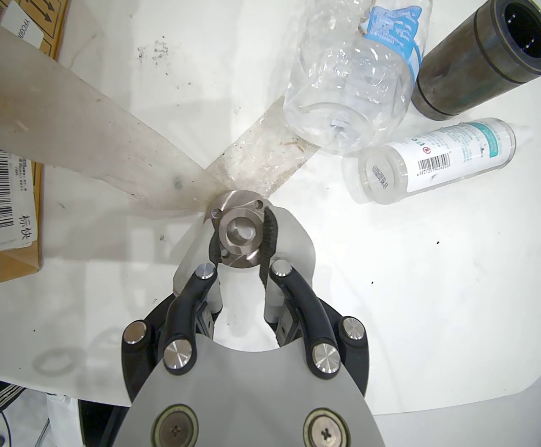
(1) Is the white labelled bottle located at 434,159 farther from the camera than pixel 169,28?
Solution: no
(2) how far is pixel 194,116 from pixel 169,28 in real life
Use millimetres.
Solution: 73
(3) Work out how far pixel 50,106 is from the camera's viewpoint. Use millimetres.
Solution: 139
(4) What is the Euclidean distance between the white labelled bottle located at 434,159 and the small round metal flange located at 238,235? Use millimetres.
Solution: 126
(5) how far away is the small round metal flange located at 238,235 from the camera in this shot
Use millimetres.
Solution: 114
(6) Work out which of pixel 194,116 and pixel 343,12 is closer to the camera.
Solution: pixel 343,12
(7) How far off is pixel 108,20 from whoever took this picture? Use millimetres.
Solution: 144
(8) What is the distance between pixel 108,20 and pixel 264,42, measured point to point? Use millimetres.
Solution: 123
